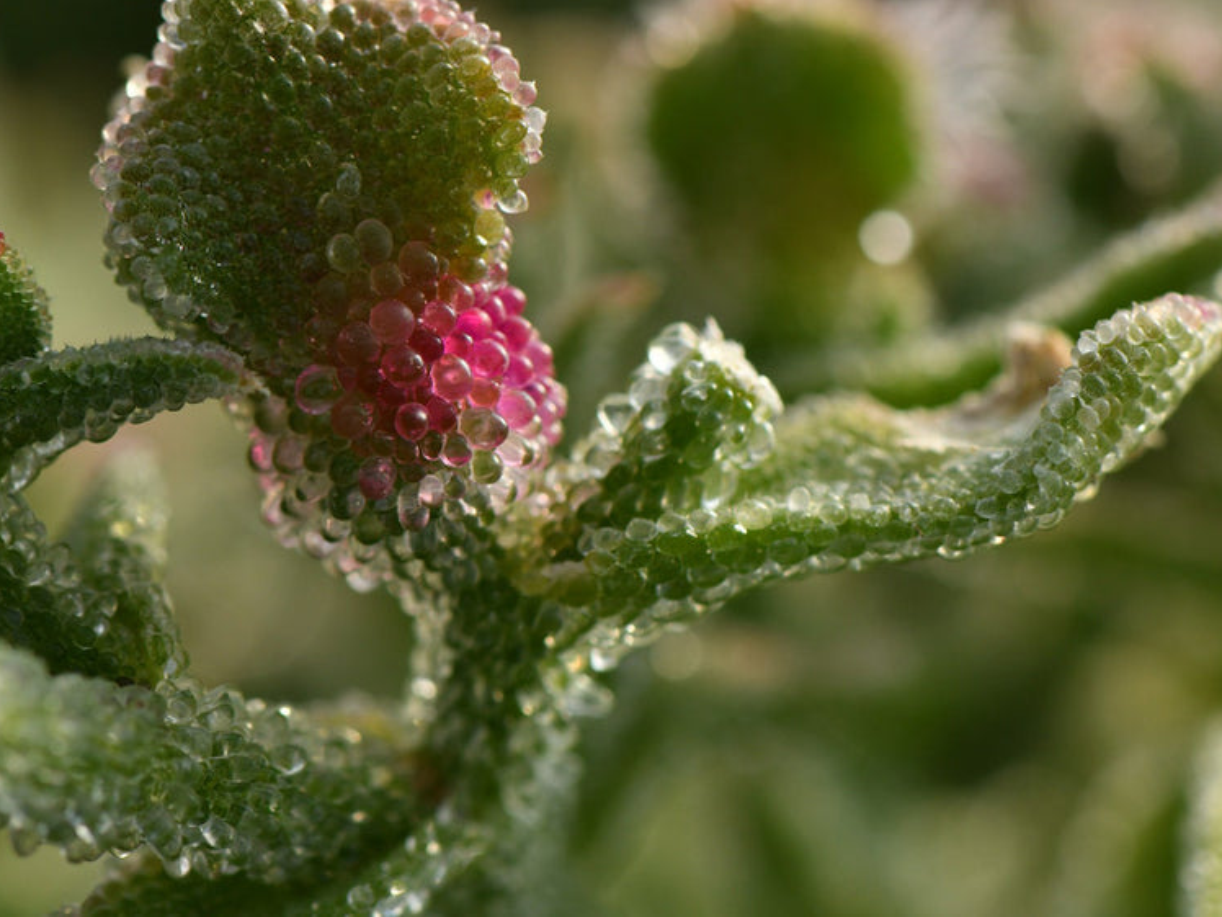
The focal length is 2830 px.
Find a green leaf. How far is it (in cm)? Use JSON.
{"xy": [883, 476], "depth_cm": 6.7}
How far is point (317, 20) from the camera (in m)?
0.06
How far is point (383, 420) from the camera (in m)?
0.06
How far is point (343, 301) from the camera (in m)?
0.06
